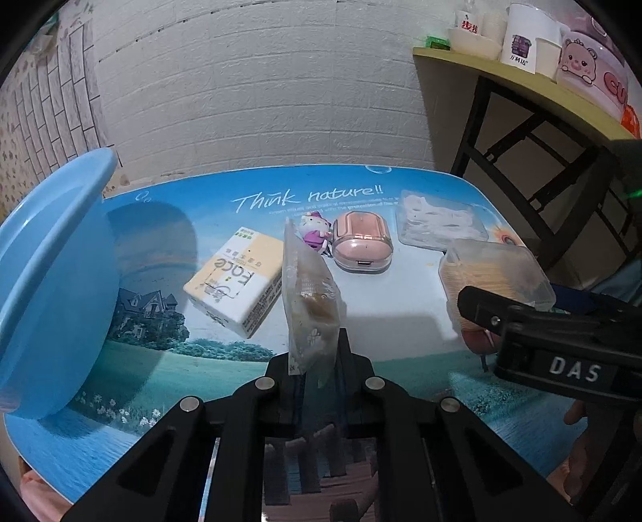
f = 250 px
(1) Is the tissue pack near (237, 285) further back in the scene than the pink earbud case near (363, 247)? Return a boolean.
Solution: false
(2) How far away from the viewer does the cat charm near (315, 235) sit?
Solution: ~17.1 cm
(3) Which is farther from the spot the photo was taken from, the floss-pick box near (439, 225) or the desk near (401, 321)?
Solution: the floss-pick box
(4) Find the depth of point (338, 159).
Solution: ~67.0 cm
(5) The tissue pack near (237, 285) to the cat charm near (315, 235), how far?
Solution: ~6.7 cm
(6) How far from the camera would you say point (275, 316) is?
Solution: ~14.7 cm
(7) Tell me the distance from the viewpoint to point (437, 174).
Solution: ~28.9 cm
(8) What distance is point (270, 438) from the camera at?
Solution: ~10.0 cm
